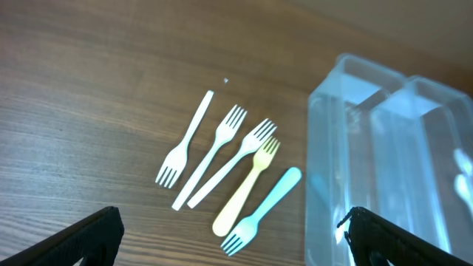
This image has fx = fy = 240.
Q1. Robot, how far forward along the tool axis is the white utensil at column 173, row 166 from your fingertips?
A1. 19 centimetres

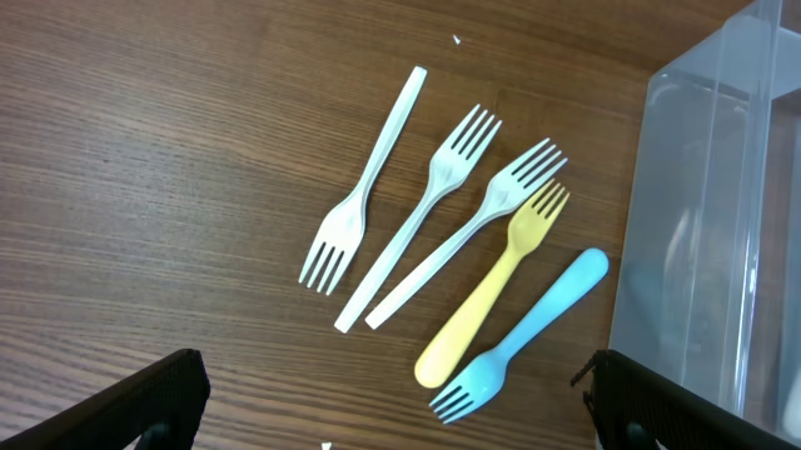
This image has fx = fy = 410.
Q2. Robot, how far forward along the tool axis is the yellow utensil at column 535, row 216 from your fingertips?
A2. 18 centimetres

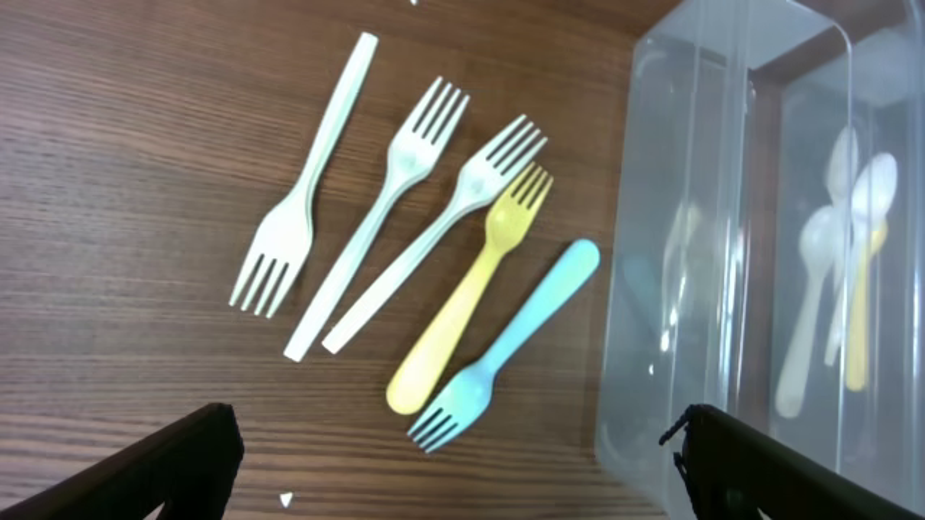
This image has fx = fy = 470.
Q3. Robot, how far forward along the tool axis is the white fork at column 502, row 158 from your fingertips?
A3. 21 centimetres

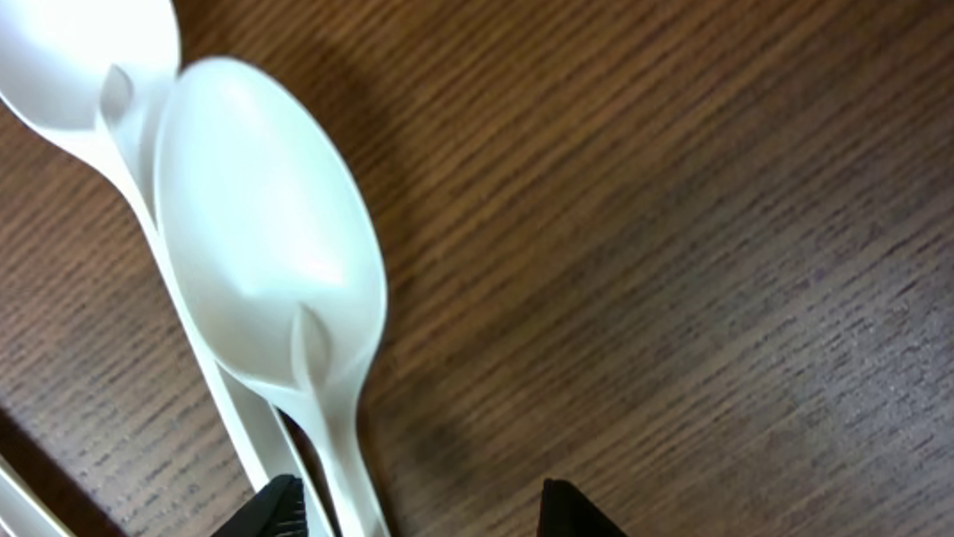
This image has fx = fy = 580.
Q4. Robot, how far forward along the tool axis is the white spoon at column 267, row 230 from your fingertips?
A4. 2 centimetres

